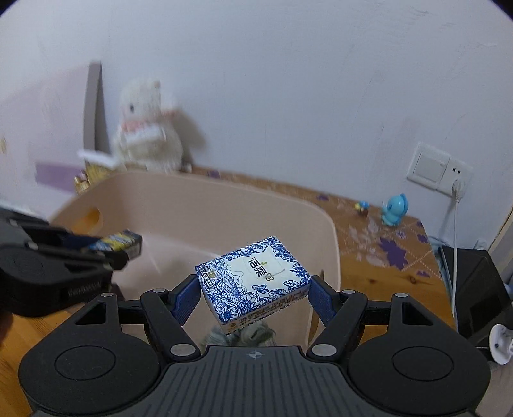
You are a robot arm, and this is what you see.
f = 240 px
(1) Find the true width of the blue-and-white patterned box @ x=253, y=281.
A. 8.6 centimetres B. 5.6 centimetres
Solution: B. 5.6 centimetres
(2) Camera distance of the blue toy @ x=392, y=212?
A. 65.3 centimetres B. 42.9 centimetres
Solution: B. 42.9 centimetres
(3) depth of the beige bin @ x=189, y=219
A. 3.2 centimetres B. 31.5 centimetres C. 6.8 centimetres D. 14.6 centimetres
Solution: B. 31.5 centimetres
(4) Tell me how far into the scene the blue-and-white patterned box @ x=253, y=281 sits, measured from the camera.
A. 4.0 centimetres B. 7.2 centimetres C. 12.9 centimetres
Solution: C. 12.9 centimetres
